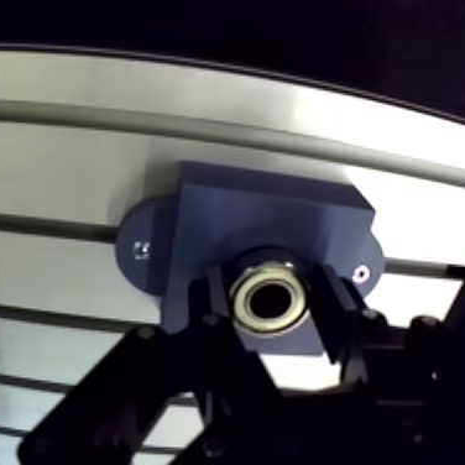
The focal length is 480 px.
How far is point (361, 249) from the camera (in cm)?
19.7
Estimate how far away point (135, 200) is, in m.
0.194
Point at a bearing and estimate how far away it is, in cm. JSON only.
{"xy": [266, 301], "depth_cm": 17.7}
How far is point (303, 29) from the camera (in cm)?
16.3
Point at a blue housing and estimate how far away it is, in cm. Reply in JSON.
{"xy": [259, 217], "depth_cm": 17.0}
